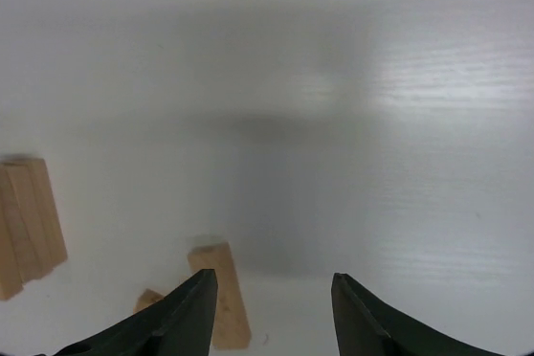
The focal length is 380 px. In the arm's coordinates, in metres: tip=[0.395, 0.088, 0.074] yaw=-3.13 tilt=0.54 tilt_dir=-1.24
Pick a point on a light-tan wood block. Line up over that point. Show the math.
Light-tan wood block: at (18, 174)
Going straight down, the gripper lands at: (299, 214)
Gap right in the picture ≈ -0.172 m
Gap up in the picture ≈ 0.024 m
Picture right, in the arm's axes = (cos(yaw), sin(yaw)) = (cos(-3.13), sin(-3.13)) = (-1.000, -0.012)
Picture up, in the arm's axes = (-sin(yaw), cos(yaw)) = (0.012, -1.000)
Move = gap right × picture right + gap up × picture up = -0.172 × (-1.000, -0.012) + 0.024 × (0.012, -1.000) = (0.172, -0.022) m
Target = tip + move = (0.395, 0.088) + (0.172, -0.022) = (0.567, 0.066) m
Distance to move = √(0.172² + (-0.022)²) = 0.173 m
Lined up to begin with (within 0.02 m)? 0.173 ≥ 0.02, so no
